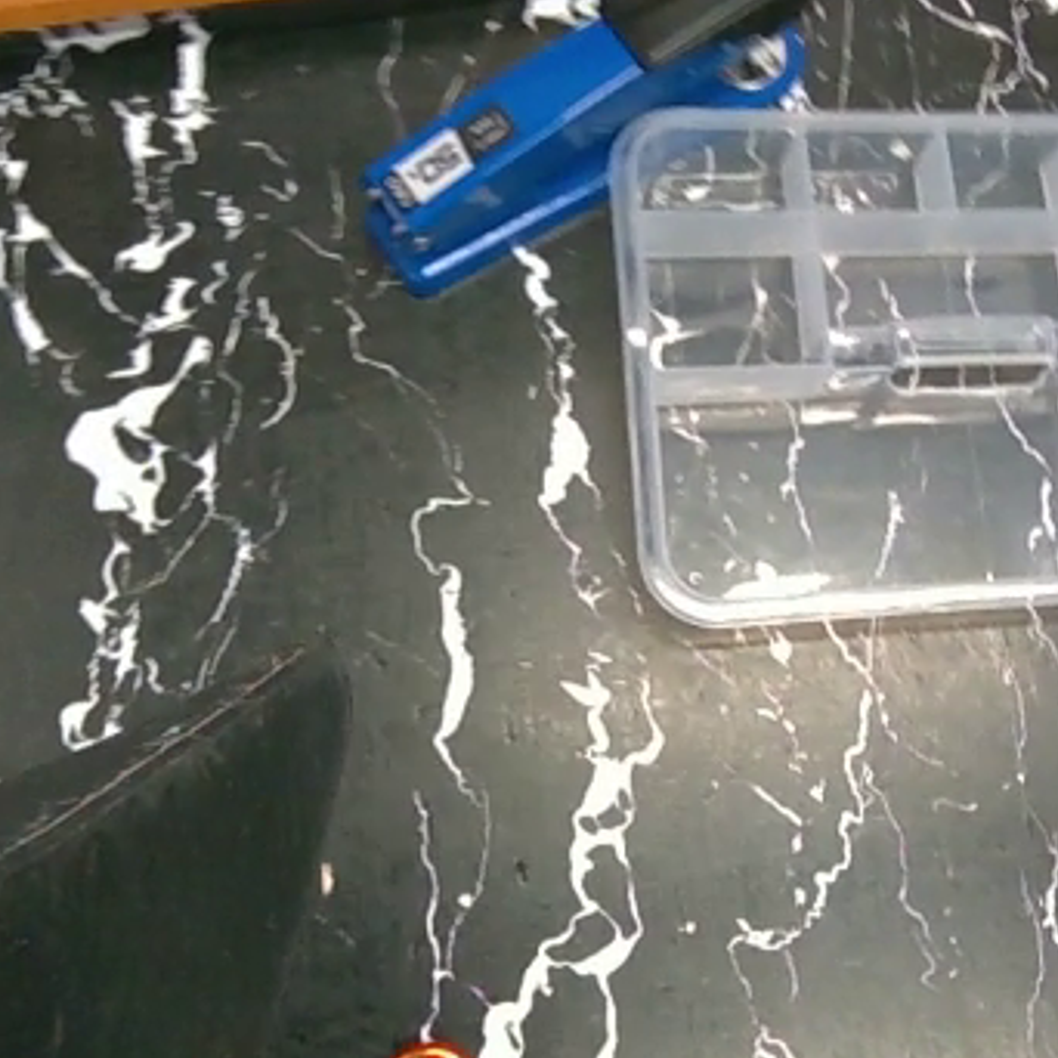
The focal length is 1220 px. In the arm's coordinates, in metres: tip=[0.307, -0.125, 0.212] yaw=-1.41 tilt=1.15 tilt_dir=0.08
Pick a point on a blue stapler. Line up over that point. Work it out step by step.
Blue stapler: at (697, 29)
Going straight down, the gripper lands at: (591, 790)
Offset right in the picture ≈ 0.020 m
Offset up in the picture ≈ 0.204 m
Picture right, in the arm's axes = (cos(yaw), sin(yaw)) = (cos(-1.41), sin(-1.41)) = (0.160, -0.987)
Picture up, in the arm's axes = (-sin(yaw), cos(yaw)) = (0.987, 0.160)
Move = offset right × picture right + offset up × picture up = 0.020 × (0.160, -0.987) + 0.204 × (0.987, 0.160) = (0.205, 0.013) m
New position = tip + move = (0.307, -0.125) + (0.205, 0.013) = (0.512, -0.112) m
Length of the move = √(0.205² + 0.013²) = 0.205 m
Lined up to begin with (within 0.02 m)? 0.205 ≥ 0.02, so no
